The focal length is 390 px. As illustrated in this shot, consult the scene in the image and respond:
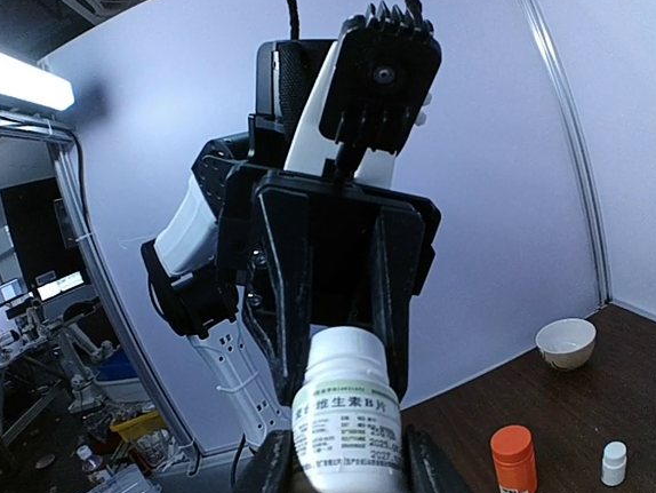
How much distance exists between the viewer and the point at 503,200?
2.376ft

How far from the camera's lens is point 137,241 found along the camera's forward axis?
0.674 metres

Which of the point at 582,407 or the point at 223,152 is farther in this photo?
the point at 582,407

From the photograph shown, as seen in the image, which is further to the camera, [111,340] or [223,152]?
[111,340]

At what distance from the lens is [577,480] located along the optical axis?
0.377 m

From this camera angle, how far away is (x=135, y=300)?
0.690 meters

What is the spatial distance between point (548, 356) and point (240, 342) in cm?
51.4

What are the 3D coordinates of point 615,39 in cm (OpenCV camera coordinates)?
(51.1, -37.0, 49.0)

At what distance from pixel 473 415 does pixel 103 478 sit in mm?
750

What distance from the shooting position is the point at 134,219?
666 millimetres

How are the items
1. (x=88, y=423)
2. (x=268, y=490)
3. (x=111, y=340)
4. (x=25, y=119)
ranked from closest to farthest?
(x=268, y=490) → (x=25, y=119) → (x=88, y=423) → (x=111, y=340)

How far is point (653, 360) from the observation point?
49.4 cm

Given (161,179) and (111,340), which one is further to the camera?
(111,340)

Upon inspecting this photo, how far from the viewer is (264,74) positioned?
0.244 meters

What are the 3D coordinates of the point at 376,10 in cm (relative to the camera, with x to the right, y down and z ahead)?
(1.6, -7.9, 11.2)

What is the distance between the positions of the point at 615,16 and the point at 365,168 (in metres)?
0.672

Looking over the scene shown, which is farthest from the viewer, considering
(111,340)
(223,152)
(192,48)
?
(111,340)

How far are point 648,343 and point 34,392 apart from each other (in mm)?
4651

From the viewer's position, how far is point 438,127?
2.262ft

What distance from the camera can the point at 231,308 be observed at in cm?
48.4

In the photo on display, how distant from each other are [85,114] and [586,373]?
41.53 inches

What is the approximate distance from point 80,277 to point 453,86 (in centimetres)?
89.9

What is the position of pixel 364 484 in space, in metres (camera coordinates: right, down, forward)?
(0.007, 0.051, 0.072)
